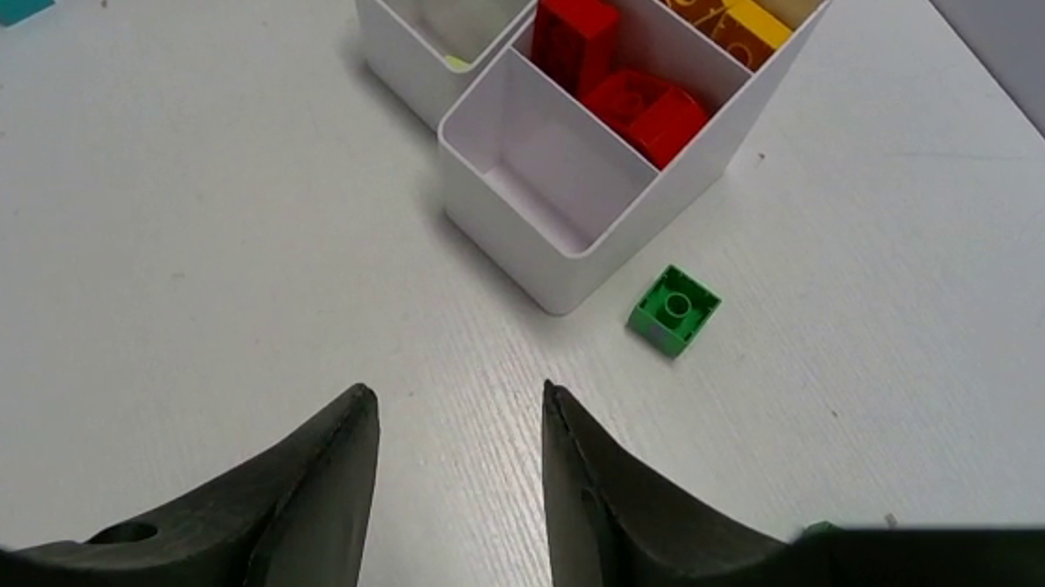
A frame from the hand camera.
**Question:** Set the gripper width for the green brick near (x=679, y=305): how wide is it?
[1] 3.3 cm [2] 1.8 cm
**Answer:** 1

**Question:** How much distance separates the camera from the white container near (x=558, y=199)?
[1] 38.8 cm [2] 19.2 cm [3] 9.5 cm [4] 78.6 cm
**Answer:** 1

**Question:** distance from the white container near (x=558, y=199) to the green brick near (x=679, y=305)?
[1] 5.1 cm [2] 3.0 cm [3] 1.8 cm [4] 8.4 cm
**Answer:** 4

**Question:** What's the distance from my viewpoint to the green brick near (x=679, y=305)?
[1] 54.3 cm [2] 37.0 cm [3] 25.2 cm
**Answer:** 2

